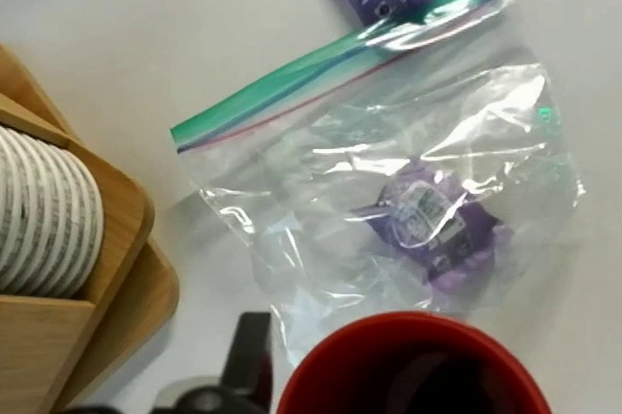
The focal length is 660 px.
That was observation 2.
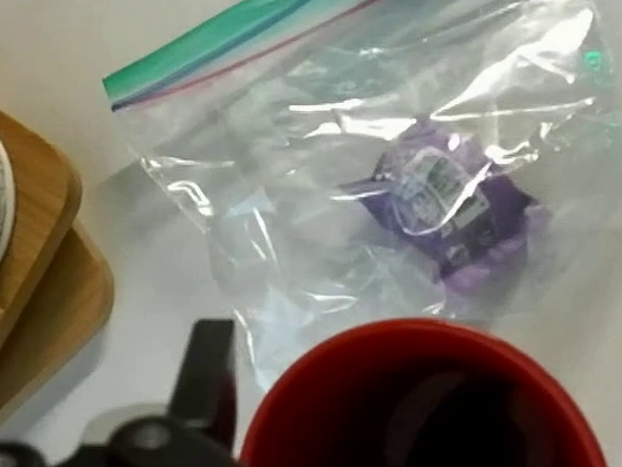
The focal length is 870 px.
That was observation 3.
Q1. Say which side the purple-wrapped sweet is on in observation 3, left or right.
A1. Right.

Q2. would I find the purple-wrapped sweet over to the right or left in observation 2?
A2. Right.

